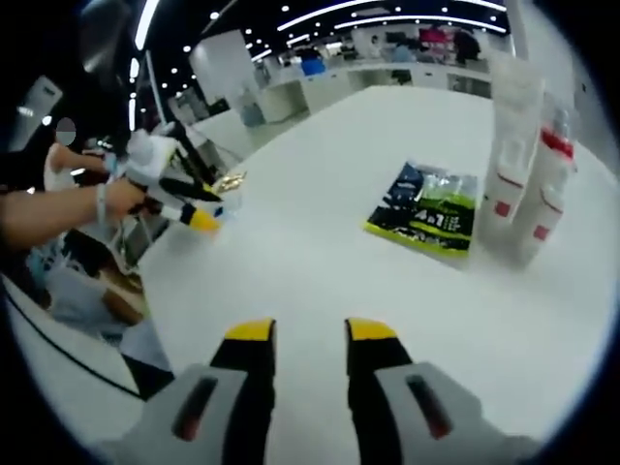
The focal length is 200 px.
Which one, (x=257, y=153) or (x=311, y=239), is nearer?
(x=311, y=239)

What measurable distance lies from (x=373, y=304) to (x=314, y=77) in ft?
9.37

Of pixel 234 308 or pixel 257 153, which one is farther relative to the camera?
pixel 257 153

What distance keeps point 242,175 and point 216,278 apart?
0.838 ft

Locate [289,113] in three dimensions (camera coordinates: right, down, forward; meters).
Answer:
(-0.403, -2.108, 3.227)

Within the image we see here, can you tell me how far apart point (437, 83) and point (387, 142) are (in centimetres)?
194.4

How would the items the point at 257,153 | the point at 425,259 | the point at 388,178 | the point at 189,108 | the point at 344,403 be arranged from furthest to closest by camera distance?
the point at 189,108 > the point at 257,153 > the point at 388,178 > the point at 425,259 > the point at 344,403

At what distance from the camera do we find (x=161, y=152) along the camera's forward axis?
8.42 inches

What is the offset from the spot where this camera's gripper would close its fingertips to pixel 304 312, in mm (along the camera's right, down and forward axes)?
(-18, 20, 49)

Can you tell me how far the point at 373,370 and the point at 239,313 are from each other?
168 millimetres

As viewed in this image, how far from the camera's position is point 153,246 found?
1.144 ft

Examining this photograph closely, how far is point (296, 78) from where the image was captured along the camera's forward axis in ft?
7.79

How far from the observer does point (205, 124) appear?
5.089 feet

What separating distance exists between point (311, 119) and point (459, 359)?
0.66 m

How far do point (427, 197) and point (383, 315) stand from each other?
0.504 ft

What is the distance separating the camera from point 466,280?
14.4cm

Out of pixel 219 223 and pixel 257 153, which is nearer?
pixel 219 223

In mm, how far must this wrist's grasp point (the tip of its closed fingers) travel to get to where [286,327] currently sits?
64

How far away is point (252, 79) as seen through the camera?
3075mm

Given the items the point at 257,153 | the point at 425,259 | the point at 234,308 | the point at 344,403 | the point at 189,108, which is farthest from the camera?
the point at 189,108

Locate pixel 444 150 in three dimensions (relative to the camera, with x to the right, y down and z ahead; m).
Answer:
(0.233, -0.141, 0.282)

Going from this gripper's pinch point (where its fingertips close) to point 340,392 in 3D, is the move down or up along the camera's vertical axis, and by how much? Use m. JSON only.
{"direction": "down", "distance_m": 0.070}

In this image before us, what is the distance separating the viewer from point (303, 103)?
3.23 m

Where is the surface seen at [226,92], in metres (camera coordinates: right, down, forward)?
(-1.758, -2.846, 3.207)

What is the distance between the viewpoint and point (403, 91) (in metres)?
0.63

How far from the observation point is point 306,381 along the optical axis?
0.13m

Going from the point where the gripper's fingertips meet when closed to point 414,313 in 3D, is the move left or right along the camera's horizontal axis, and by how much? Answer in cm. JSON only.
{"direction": "right", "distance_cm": 7.5}
